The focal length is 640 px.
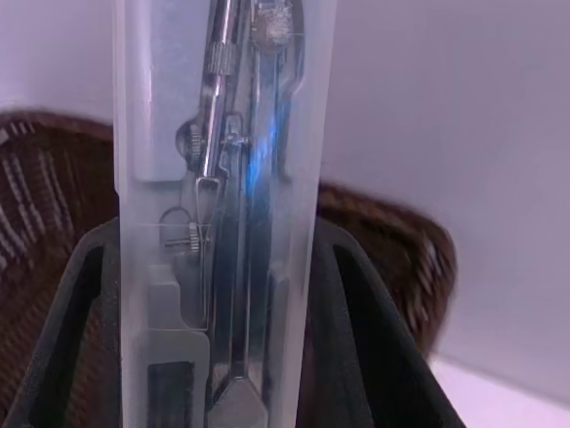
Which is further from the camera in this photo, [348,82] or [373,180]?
[373,180]

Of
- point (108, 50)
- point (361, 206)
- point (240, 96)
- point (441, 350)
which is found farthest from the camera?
point (441, 350)

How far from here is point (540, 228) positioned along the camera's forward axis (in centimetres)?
29.9

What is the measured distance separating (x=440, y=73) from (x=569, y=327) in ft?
0.47

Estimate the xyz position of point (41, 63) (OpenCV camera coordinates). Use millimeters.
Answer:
(-148, -92, 373)

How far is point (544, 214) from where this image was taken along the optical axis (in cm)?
29.4

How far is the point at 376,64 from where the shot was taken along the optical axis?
0.917 feet

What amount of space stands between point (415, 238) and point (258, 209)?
0.20 meters

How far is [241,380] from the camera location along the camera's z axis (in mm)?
114

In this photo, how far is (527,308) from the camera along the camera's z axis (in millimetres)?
334

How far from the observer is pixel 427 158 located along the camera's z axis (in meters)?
0.30

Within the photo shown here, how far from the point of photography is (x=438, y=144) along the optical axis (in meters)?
0.29

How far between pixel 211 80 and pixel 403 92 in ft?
0.63

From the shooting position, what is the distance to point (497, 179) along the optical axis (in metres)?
0.29

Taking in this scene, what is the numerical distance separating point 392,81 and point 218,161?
191 mm

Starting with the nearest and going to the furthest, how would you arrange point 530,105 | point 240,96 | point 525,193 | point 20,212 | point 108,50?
point 240,96, point 530,105, point 525,193, point 108,50, point 20,212

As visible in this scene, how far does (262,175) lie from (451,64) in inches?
7.09

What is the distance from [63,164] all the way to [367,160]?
0.659 feet

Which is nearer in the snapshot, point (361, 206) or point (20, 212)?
point (361, 206)

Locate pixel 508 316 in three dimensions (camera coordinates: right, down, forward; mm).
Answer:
(110, 52, 342)

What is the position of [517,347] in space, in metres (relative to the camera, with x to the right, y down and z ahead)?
(0.118, 0.070, 0.355)

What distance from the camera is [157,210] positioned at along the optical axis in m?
0.10
